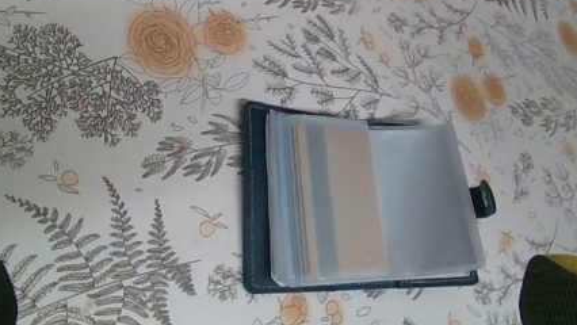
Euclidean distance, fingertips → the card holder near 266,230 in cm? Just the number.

19.5

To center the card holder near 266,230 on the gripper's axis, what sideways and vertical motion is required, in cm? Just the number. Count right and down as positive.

[0.3, 12.1]

